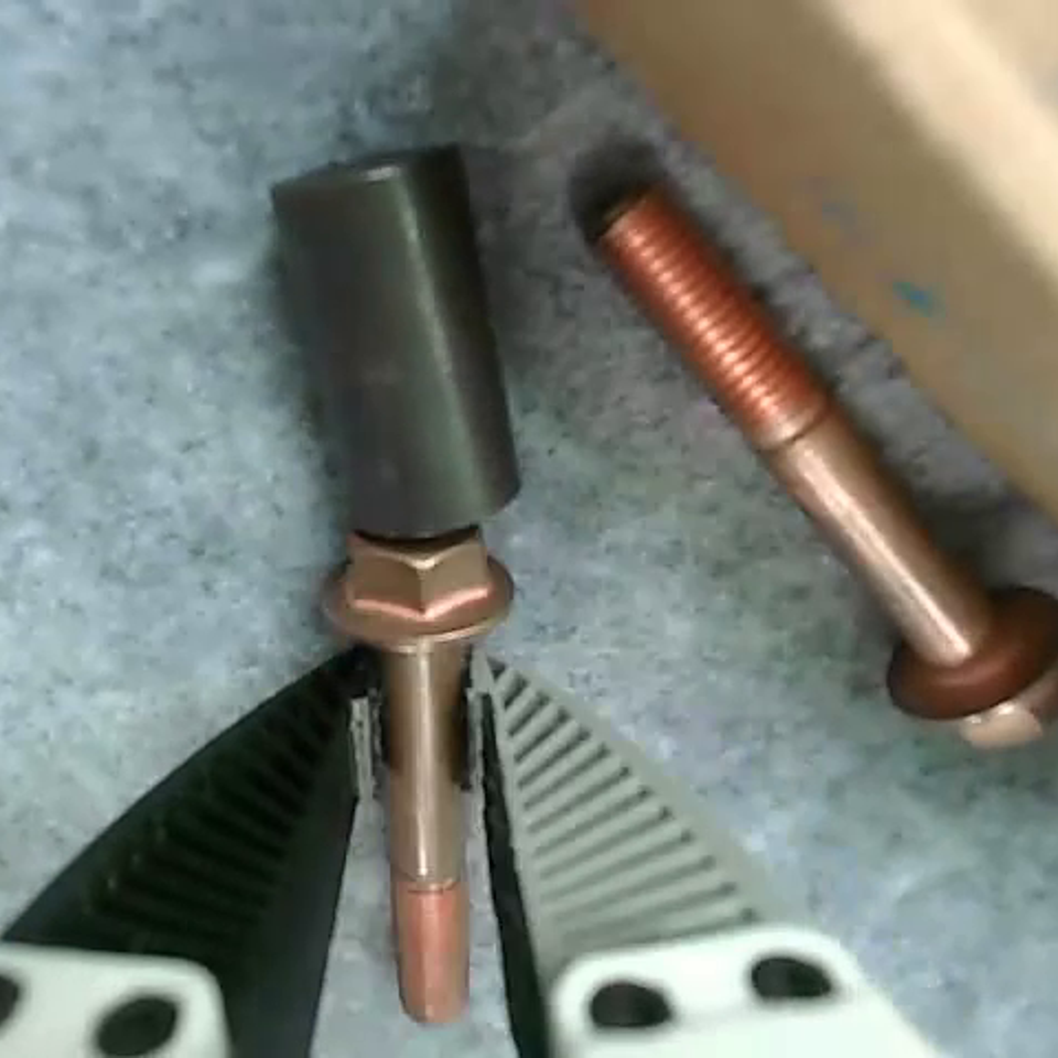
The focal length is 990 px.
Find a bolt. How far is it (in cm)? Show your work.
Location: (986, 666)
Endpoints: (623, 284), (1045, 724)
Span in pixels = sqrt((1045 - 623)^2 + (724 - 284)^2) = 610 px
Physical span ≈ 6.6 cm
Distance = focal length * physical span / span in pixels = 990 * 6.6 / 610 = 10.7 cm
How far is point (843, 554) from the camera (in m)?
0.108
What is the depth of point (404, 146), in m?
0.095
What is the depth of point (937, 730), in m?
0.123
